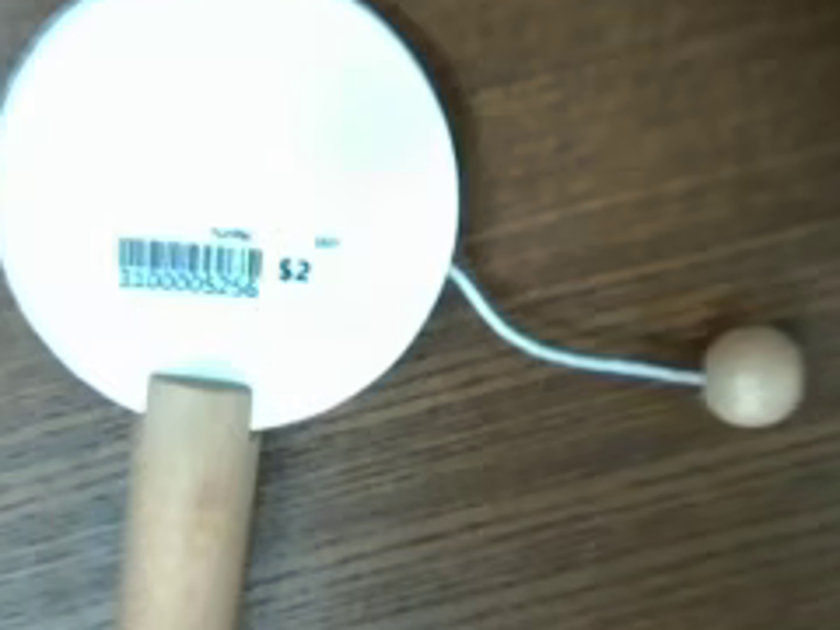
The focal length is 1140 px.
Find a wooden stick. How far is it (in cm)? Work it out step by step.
Location: (197, 442)
Opposite edges: (121, 599), (236, 611)
Size in the image = sqrt((236 - 121)**2 + (611 - 599)**2) = 116 px
Physical size ~ 1.4 cm
Depth = focal length * physical size / size in the image = 1140 * 1.4 / 116 = 13.8 cm
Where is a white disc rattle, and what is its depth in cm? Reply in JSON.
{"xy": [218, 145], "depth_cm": 11.9}
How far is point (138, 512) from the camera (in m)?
0.132
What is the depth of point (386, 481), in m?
0.145
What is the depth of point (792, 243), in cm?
13.5
